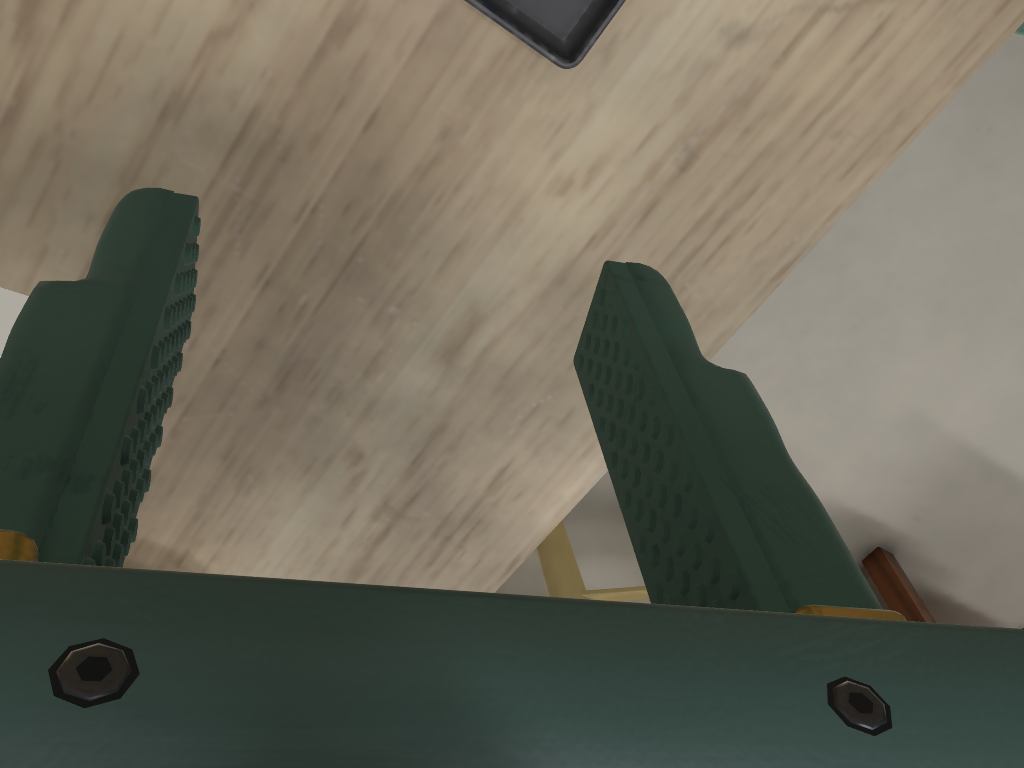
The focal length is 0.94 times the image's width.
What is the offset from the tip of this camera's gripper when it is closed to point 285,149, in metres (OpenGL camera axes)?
(-0.036, 0.040, -0.076)

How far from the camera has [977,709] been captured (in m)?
0.070

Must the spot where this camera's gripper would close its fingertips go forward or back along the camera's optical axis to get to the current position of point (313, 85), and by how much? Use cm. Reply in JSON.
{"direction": "forward", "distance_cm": 6.9}

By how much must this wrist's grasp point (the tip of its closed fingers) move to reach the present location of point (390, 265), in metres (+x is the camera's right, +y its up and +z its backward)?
(-0.014, 0.015, -0.098)

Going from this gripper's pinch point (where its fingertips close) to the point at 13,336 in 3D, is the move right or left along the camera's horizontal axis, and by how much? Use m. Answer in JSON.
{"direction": "left", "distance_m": 0.035}

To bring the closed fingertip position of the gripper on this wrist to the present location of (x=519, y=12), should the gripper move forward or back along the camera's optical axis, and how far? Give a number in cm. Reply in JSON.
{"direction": "forward", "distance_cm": 6.2}

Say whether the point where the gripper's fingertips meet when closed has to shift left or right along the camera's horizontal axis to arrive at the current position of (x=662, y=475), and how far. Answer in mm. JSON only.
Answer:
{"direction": "right", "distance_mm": 36}

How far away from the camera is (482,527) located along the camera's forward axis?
30.6 centimetres

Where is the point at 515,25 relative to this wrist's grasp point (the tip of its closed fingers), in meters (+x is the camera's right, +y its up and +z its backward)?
(0.018, 0.062, -0.059)

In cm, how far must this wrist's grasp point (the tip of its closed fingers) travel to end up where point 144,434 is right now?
5.6

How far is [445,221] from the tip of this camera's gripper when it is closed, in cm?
9.6

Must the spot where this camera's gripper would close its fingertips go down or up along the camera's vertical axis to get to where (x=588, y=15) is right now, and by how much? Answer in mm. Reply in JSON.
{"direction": "up", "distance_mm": 67}

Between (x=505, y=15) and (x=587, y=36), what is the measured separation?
0.019 metres

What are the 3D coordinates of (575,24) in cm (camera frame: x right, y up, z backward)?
(1.4, 8.1, -21.7)

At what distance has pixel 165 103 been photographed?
0.714ft

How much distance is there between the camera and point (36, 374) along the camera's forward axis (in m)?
0.097

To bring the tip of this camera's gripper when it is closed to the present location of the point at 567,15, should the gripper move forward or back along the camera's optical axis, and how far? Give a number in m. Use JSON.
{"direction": "forward", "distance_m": 0.064}

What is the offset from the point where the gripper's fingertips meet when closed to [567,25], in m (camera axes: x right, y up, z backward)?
(0.030, 0.065, -0.066)
